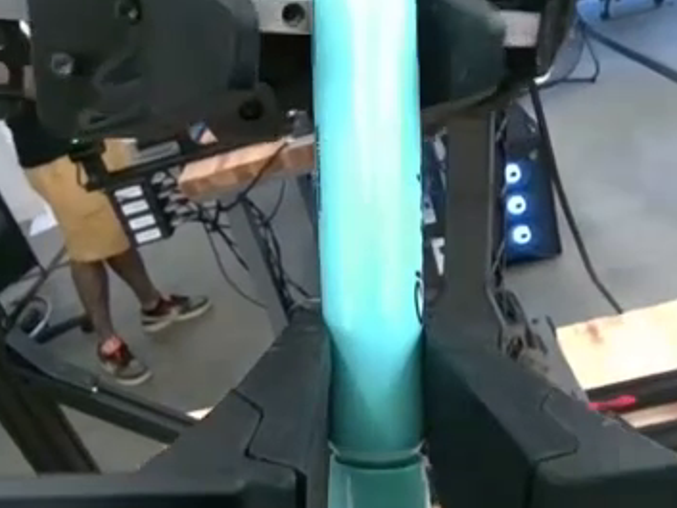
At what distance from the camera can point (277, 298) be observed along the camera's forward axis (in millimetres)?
1673

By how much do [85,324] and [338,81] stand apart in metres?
2.85

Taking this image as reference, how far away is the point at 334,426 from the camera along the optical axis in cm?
9.5

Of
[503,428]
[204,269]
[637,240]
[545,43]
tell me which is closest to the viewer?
[503,428]

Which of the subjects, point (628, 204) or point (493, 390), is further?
point (628, 204)

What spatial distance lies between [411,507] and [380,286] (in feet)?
0.11

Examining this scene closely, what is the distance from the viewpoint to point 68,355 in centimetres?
255.3

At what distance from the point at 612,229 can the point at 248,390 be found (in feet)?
8.05

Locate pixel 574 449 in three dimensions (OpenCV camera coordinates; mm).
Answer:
(24, 20, 63)

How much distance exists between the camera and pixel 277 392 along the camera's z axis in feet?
0.25

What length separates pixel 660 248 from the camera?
212.5 centimetres

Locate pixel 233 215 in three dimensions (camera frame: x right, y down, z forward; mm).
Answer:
(-270, -98, 1582)

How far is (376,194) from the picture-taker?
0.305 ft

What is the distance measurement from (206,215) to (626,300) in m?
1.30

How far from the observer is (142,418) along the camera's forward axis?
491mm

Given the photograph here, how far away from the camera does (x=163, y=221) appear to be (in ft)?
5.44

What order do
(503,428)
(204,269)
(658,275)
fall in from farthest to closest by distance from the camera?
1. (204,269)
2. (658,275)
3. (503,428)

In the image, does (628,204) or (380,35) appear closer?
(380,35)

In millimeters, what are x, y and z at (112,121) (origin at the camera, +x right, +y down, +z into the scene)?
(-48, -28, 131)

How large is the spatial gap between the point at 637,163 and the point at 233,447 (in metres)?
2.94

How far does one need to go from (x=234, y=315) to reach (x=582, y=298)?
1.27 metres

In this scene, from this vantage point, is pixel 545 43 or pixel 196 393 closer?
pixel 545 43

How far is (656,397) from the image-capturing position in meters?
0.55
